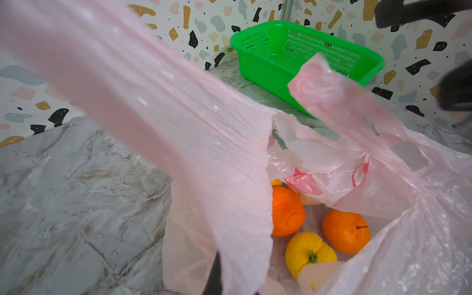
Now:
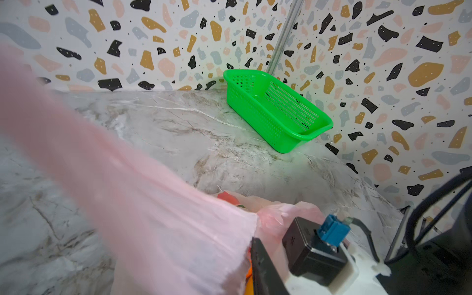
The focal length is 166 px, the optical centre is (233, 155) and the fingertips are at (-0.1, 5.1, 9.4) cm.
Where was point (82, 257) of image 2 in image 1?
[137, 283]
